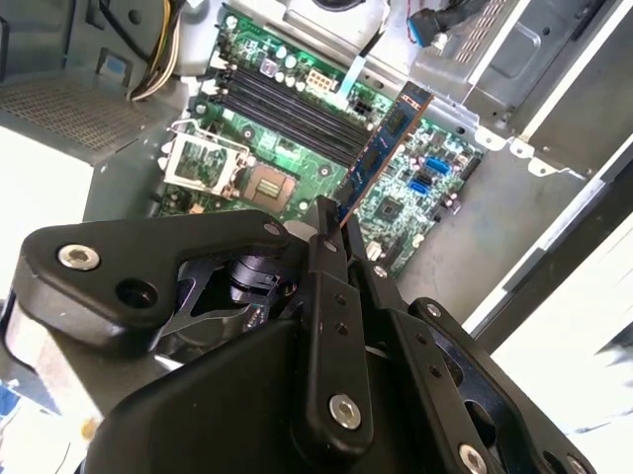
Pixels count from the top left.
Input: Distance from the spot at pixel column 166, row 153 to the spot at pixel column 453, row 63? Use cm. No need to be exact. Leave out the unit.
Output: 23
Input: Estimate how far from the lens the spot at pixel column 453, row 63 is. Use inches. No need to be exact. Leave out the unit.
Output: 9
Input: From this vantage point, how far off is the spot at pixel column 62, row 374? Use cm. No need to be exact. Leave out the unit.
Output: 6
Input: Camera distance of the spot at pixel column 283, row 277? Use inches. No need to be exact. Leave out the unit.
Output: 4
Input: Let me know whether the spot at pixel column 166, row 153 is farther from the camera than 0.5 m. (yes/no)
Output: No.
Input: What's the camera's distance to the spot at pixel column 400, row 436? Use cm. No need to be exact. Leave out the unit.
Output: 7
